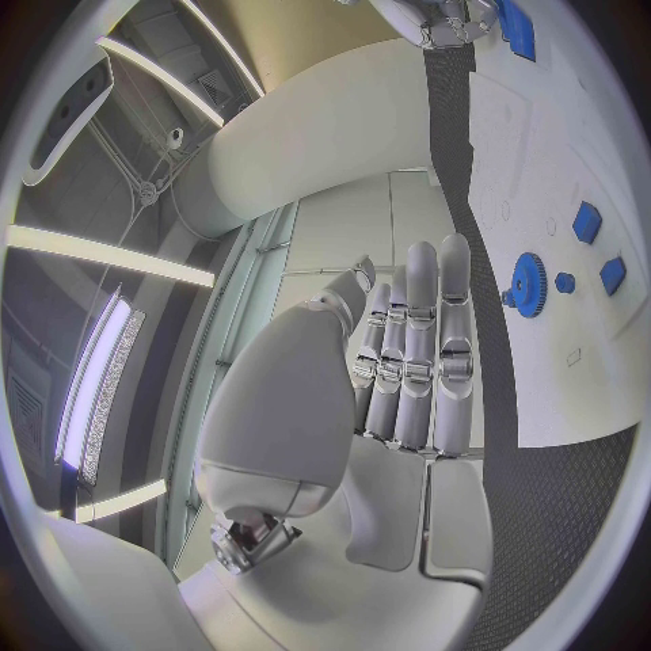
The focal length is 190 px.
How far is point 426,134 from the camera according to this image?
2.532 feet

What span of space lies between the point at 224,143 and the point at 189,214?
67.6 centimetres

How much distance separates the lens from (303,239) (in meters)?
1.45

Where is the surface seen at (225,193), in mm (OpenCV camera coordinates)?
(-860, -890, 1240)

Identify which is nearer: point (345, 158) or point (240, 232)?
point (345, 158)

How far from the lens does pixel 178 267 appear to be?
104.3 centimetres

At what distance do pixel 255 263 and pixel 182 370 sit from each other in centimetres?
126.7

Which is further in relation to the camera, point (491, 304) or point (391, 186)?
point (391, 186)

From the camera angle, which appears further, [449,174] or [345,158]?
[345,158]

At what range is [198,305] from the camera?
1444 mm

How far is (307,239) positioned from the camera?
1442 millimetres

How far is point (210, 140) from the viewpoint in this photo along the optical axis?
3.531 ft

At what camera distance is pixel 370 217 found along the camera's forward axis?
132.9cm

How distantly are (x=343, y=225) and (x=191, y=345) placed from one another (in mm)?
1500

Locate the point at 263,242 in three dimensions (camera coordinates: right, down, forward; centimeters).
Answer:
(-84.1, -87.2, 218.6)

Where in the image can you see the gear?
[525,286]

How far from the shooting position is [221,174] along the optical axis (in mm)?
1119

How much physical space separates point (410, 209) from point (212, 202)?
1665mm
